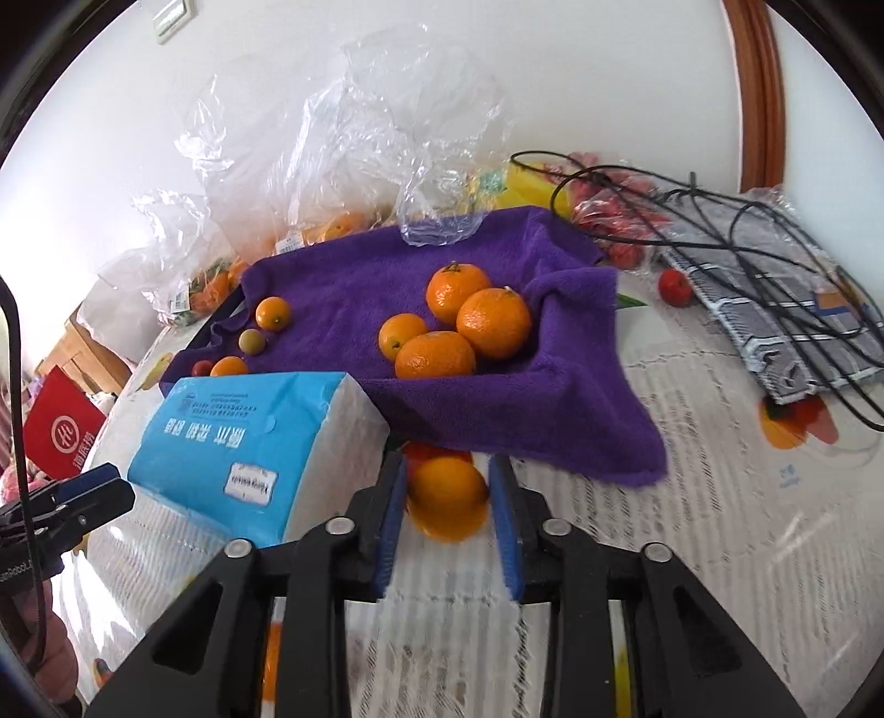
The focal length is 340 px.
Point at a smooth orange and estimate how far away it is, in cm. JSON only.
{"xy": [431, 355], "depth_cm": 17.1}
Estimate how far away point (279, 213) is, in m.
0.324
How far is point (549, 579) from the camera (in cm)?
6.4
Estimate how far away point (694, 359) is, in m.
0.171
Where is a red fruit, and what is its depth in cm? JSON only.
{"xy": [673, 285], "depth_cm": 20.0}
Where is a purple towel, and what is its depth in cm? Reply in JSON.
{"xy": [559, 405], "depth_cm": 14.1}
